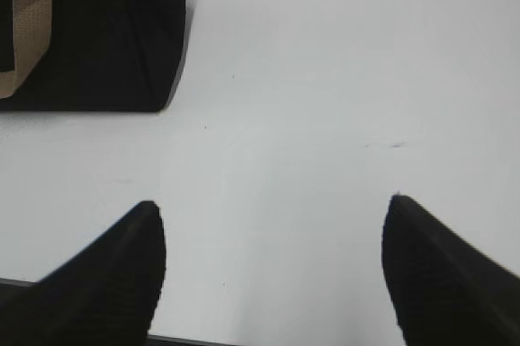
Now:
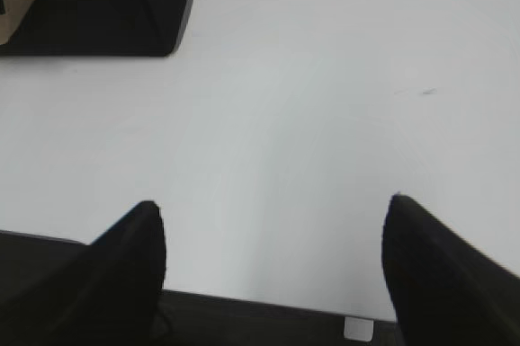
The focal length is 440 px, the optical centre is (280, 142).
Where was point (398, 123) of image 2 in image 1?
[377, 173]
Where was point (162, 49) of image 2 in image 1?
[154, 105]
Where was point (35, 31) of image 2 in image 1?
[39, 88]
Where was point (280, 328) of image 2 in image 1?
out of view
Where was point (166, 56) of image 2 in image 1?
[158, 112]
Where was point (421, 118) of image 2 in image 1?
[398, 168]
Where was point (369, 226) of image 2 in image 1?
[352, 269]
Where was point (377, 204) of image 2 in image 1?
[359, 249]
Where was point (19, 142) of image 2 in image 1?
[13, 190]
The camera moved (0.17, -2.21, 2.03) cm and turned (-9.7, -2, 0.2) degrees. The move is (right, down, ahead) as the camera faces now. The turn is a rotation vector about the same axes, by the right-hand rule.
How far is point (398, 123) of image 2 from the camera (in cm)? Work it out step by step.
In image 1: (377, 173)
Lens distortion: small
Corrected for the turn = (377, 173) rotated by (9.7, 2, -0.2) degrees = (394, 98)
Shift in y = 98 − 123 = -25 px
Pixels from centre = 98 − 142 = -44 px
Depth = (focal length × move down − pixels from centre × move ahead) ÷ shift = (440 × (-2.21) − (-44) × 2.03) ÷ (-25) = (-972.4 − (-89.32)) ÷ (-25) = -883.08 ÷ (-25) = 35.3 cm
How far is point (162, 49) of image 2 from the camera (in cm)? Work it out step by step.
In image 1: (154, 105)
Lens distortion: small
Corrected for the turn = (154, 105) rotated by (9.7, 2, -0.2) degrees = (167, 29)
Shift in y = 29 − 49 = -20 px
Pixels from centre = 29 − 142 = -113 px
Depth = (focal length × move down − pixels from centre × move ahead) ÷ shift = (440 × (-2.21) − (-113) × 2.03) ÷ (-20) = (-972.4 − (-229.39)) ÷ (-20) = -743.01 ÷ (-20) = 37.2 cm
